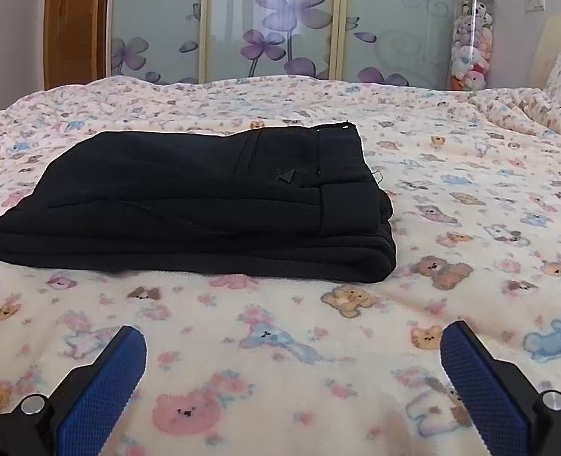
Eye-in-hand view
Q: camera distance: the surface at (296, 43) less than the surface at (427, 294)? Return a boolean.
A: false
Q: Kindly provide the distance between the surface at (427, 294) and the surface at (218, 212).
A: 14.3 cm
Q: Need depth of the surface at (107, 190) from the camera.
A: 24.3 cm
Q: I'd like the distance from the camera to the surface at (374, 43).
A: 193.9 cm
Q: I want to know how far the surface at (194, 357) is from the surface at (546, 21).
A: 177.8 cm
